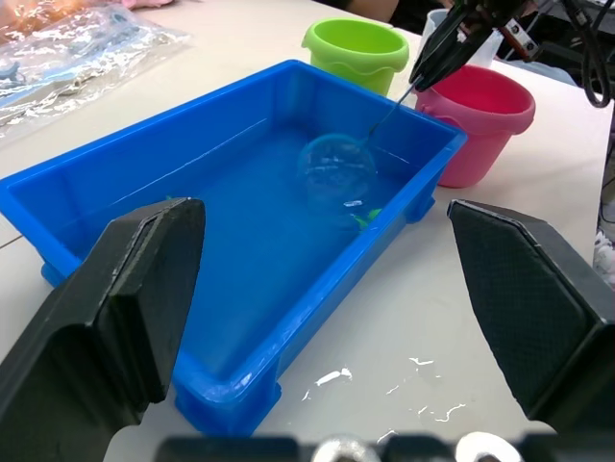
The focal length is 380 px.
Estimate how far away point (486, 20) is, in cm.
31.1
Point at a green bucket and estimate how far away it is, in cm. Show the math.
Pixel: (372, 58)
Edges: (309, 29), (403, 68)
Size in pixels = sqrt((403 - 309)^2 + (68 - 29)^2) = 102 px
Real size ≈ 11.1 cm
Depth = focal length * real size / size in pixels = 380 * 11.1 / 102 = 41.4 cm
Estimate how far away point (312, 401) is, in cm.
22.2
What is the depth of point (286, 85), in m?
0.383
